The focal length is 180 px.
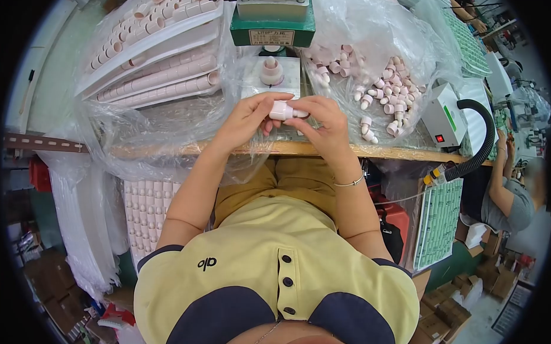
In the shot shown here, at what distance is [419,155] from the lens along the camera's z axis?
0.389 metres

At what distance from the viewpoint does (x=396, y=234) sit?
563 mm

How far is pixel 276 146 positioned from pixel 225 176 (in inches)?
6.11

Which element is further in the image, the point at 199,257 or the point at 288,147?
the point at 288,147

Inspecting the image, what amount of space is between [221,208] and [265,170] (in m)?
0.161

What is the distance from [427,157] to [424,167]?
1.211ft

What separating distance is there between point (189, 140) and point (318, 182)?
33.0cm

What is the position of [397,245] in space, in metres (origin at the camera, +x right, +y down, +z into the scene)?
(0.480, 0.295, 0.556)

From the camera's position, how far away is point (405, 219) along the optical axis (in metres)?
0.609

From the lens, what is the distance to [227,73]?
31.5 cm

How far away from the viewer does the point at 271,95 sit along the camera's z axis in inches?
10.80

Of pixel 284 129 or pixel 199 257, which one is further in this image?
pixel 284 129

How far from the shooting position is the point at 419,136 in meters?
0.408

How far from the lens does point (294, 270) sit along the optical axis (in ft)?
0.645

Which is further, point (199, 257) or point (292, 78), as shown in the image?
point (292, 78)

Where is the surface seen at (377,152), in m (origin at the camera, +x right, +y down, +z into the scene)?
(0.242, -0.046, 0.383)

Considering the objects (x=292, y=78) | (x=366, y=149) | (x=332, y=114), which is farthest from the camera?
(x=366, y=149)

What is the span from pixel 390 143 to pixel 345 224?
0.237m

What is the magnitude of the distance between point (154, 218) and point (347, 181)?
22.05 inches

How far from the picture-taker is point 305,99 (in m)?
0.255

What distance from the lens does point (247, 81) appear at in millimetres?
345

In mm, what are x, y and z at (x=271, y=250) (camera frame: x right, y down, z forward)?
(-6, 104, 223)

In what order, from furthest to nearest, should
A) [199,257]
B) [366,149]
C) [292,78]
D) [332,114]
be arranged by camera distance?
[366,149]
[292,78]
[332,114]
[199,257]
